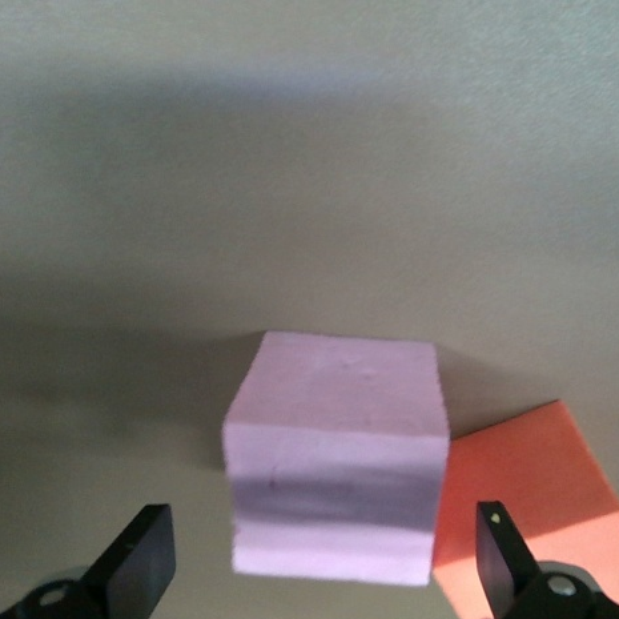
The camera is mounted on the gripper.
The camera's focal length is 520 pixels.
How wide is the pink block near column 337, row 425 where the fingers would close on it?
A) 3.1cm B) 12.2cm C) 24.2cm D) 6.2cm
D)
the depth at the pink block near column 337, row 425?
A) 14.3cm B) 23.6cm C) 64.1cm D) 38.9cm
A)
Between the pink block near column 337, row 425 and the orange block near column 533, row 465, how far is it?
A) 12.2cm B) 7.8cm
B)
